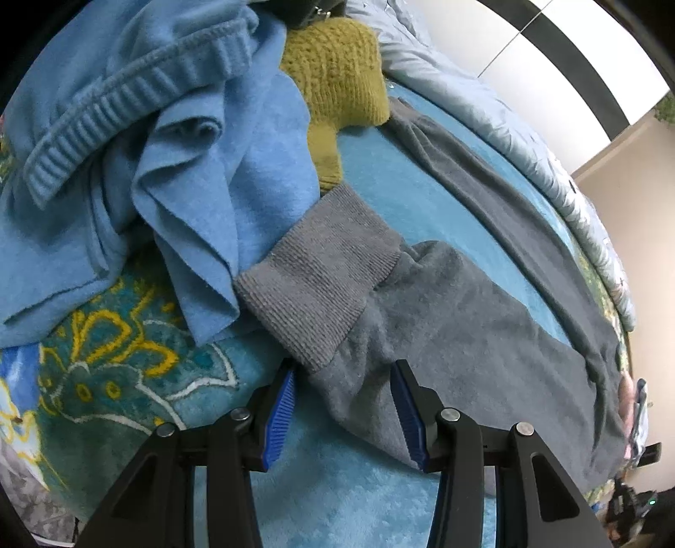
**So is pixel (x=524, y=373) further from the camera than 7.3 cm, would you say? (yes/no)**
yes

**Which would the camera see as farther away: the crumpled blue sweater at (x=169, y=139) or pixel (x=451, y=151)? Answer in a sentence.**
Measured from the camera, the farther of the crumpled blue sweater at (x=169, y=139) and pixel (x=451, y=151) is pixel (x=451, y=151).

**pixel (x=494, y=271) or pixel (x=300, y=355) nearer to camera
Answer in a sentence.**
Between pixel (x=494, y=271) and pixel (x=300, y=355), the one more in the foreground is pixel (x=300, y=355).

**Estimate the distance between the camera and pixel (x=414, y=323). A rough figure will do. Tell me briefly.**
Looking through the camera, pixel (x=414, y=323) is about 14 cm away.

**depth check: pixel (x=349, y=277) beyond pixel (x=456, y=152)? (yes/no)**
no

